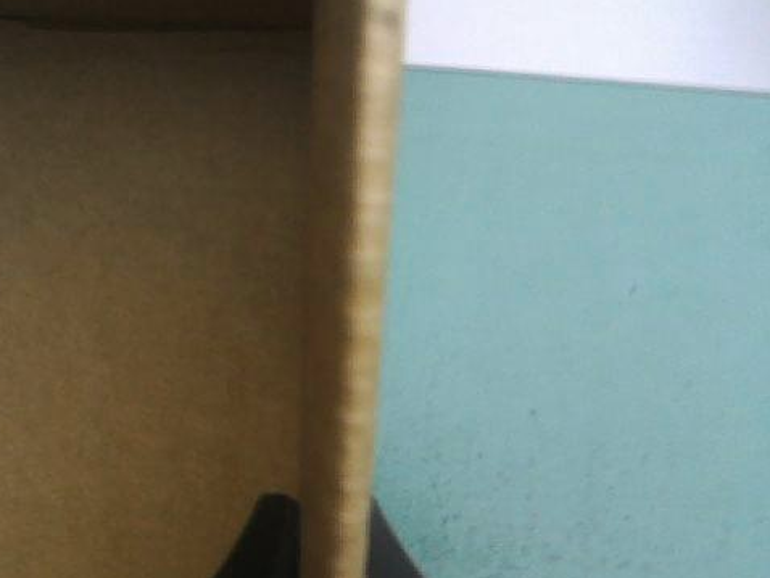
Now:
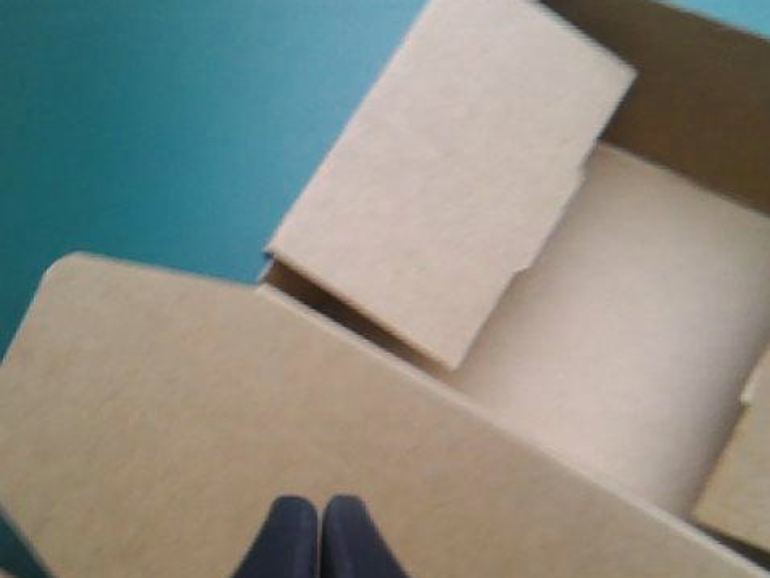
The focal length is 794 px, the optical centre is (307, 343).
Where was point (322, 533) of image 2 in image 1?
on the gripper
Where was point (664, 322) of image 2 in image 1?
out of view
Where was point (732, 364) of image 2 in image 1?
out of view
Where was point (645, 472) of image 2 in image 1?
out of view
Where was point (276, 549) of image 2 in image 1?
on the gripper
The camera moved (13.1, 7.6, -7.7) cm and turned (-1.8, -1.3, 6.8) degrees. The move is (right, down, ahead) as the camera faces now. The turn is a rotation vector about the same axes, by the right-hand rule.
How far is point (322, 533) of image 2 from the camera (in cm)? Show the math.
Match in image 1: it moves with the camera, so can't triangulate
Depth by eye ≈ 10.8 cm
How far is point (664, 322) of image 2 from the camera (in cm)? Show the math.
Match in image 1: out of view, so can't triangulate
Depth by eye ≈ 42.0 cm
